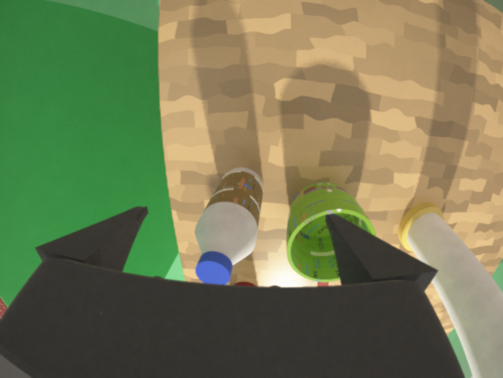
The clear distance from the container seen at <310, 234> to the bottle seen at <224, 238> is 0.038 m.
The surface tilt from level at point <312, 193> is 84°.
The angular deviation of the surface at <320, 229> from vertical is 90°.
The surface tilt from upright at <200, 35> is 90°.
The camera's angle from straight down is 25°.
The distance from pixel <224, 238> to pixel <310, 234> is 0.197 m.
